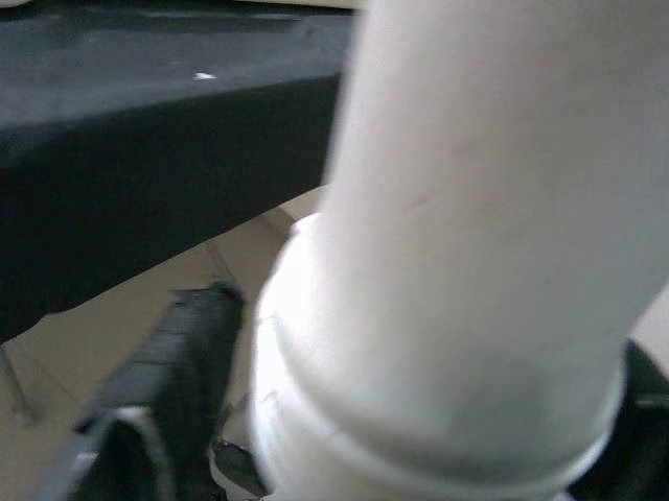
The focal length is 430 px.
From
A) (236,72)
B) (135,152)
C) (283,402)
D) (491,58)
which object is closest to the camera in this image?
(491,58)

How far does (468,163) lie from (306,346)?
33 mm

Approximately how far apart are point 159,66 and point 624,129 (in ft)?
0.804

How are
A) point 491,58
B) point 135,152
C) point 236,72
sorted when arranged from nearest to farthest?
point 491,58 → point 135,152 → point 236,72

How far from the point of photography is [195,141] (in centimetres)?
23.9

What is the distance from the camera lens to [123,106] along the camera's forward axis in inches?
8.07

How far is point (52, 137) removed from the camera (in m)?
0.180

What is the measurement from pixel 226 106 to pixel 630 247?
9.26 inches

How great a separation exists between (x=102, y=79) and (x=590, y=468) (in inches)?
9.49

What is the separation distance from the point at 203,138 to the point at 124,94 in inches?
1.80

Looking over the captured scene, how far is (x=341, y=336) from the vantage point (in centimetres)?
5.7

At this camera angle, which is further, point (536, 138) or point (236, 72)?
point (236, 72)

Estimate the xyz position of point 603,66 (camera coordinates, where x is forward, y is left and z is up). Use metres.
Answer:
(0.041, -0.026, 0.018)

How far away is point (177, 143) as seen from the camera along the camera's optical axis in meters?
0.229

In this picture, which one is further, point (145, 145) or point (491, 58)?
point (145, 145)

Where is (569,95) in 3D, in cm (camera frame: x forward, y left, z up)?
(4.2, -2.3, 1.5)

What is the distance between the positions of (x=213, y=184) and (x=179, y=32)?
9.5 cm

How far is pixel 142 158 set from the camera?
0.216 meters

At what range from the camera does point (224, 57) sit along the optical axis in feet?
0.870

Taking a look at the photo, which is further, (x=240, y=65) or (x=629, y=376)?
(x=240, y=65)

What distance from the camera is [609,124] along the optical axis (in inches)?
1.72

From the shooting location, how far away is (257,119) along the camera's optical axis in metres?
0.271

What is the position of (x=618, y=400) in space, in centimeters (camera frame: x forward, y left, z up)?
(6.4, -4.2, -2.3)
